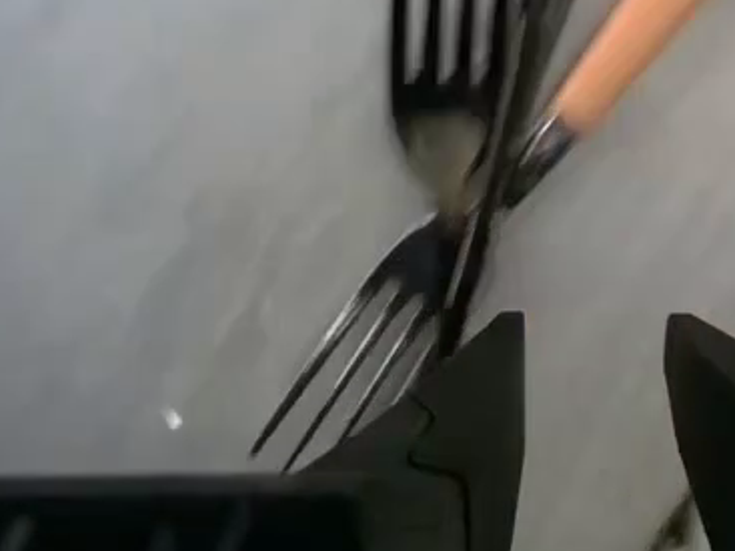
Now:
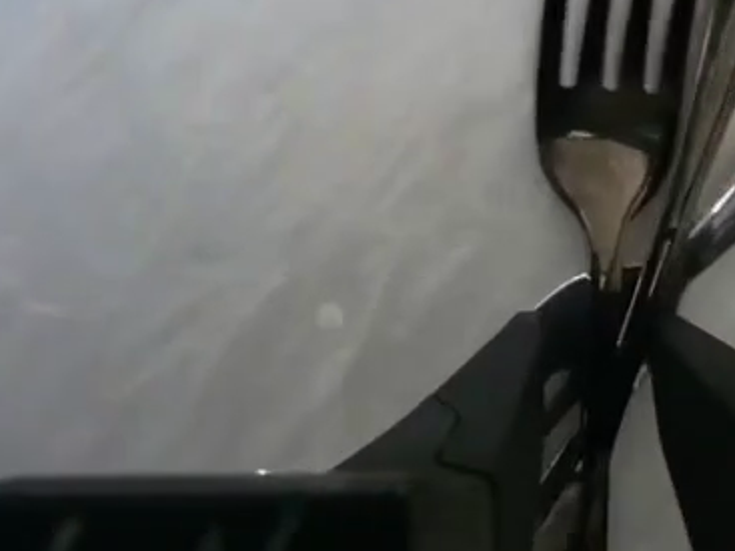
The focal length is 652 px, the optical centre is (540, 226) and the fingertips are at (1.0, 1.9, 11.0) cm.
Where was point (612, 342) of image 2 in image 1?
[449, 270]
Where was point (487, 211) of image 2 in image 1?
[350, 175]
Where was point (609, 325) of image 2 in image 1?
[452, 258]
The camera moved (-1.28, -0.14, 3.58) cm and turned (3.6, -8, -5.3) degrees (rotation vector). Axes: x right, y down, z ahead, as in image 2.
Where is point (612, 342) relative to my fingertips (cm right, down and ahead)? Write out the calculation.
In image 1: (449, 270)
Lens distortion: small
Without the rotation = (449, 270) rotated by (-3.6, 8, 5.3) degrees = (535, 306)
Shift in x = 535 - 612 = -77 px
Pixels from centre = 535 - 540 = -5 px
Depth = (focal length * move right - pixels from centre * move ahead) / shift = (652 * (-1.28) - (-5) * 3.58) / (-77) = (-834.56 - (-17.9)) / (-77) = -816.66 / (-77) = 10.6 cm
Right of the camera = (x - centre x) * depth / focal length = (612 - 540) * 10.6 / 652 = 1.2 cm
Down from the camera = (y - centre y) * depth / focal length = (342 - 226) * 10.6 / 652 = 1.9 cm
From the fingertips = (right, down, depth) - fingertips = (1.2, 1.9, 10.6) - (1.0, 1.9, 11.0) = (0.2, 0.0, -0.4) cm
Between the fingers? yes
